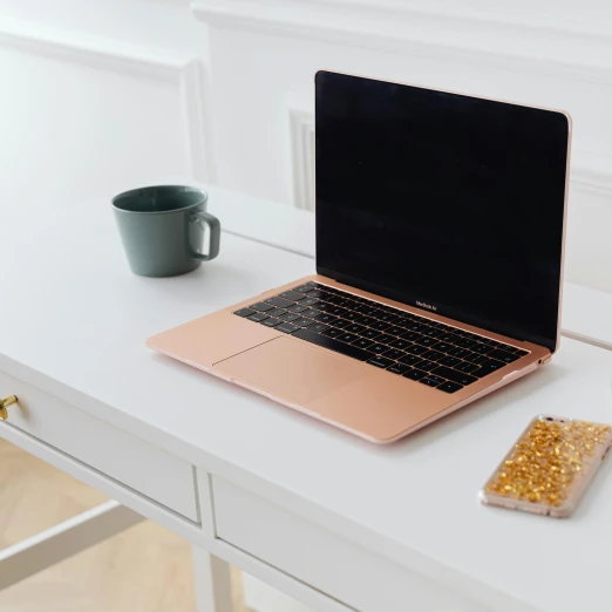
- Quick one: is the rose gold laptop near (408,262) under 0.51 feet wide? Return a boolean.
- false
- narrower than 0.48 feet, the glitter phone case near (549,466)? Return a boolean.
- true
- Measure the width of the green ceramic mug near (165,229) from the image.
- Around 0.4 feet, I'd say.
- I'd like the real length of the laptop keyboard near (383,337), please.
- Approximately 0.8 feet.
- Check which of the glitter phone case near (549,466) and the green ceramic mug near (165,229) is farther from the camera.
- The green ceramic mug sits farther back.
